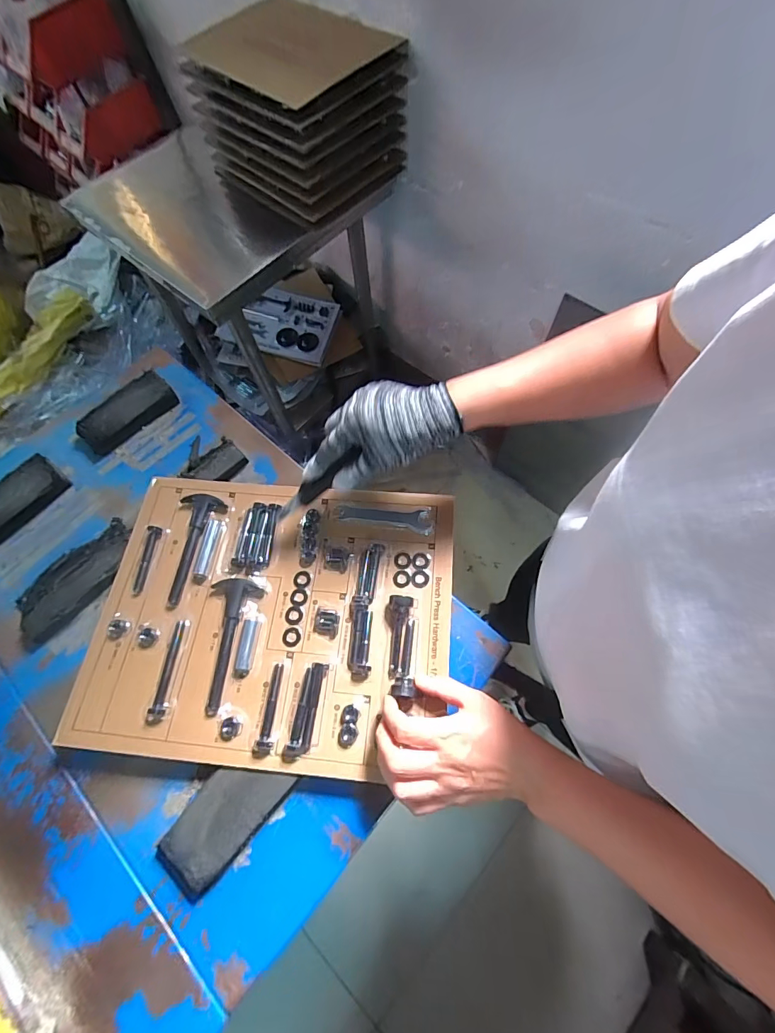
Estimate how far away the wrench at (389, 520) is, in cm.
49.8
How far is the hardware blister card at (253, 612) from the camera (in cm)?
46.6
